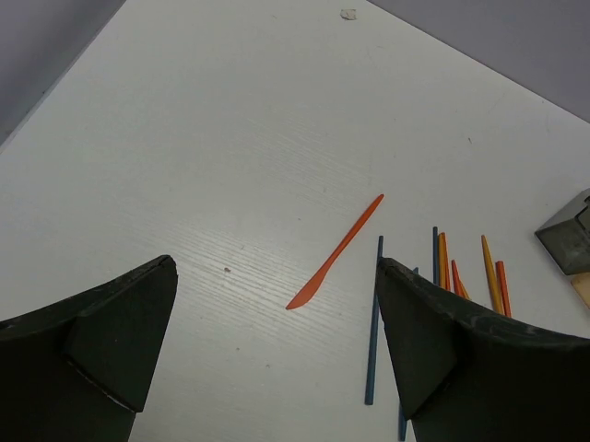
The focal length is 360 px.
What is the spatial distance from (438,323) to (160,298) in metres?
0.094

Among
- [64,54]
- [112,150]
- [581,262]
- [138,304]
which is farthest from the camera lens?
[581,262]

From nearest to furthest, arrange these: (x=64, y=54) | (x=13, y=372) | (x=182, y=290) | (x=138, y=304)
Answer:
(x=13, y=372) < (x=138, y=304) < (x=182, y=290) < (x=64, y=54)

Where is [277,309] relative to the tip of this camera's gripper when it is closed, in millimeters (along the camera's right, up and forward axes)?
(-6, -72, 228)

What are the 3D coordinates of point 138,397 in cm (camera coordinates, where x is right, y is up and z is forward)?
(-4.7, -5.5, 11.3)

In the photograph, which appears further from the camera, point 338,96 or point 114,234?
point 338,96

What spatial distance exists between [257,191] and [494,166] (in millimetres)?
364

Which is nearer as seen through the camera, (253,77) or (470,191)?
(253,77)

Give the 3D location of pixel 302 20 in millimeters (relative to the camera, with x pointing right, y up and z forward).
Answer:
(22, 296, 521)

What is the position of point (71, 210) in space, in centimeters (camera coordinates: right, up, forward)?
(-21.4, 1.4, 35.5)

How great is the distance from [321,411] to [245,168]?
0.271 m

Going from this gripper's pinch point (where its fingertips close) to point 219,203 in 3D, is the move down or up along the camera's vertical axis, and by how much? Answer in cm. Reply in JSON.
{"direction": "up", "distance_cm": 3.9}

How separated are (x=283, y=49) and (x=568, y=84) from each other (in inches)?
18.58

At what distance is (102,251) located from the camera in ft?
1.147

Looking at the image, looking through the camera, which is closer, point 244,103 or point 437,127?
point 244,103

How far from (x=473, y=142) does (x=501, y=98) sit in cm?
12.3

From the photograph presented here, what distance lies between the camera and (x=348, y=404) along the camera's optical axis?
0.366 metres

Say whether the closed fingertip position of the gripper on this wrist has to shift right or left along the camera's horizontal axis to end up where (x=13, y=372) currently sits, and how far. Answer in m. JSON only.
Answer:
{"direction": "left", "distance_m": 0.043}

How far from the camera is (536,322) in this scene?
0.461 meters

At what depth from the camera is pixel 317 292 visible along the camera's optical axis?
39.5 centimetres

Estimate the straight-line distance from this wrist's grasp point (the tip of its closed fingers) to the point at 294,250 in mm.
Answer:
255

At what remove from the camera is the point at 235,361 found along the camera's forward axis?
350 millimetres

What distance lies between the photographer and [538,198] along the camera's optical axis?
1.756 ft

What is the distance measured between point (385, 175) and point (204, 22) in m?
0.312

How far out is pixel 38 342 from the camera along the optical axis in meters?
0.069

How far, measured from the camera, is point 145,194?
37.9cm

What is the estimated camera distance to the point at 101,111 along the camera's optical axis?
396 millimetres
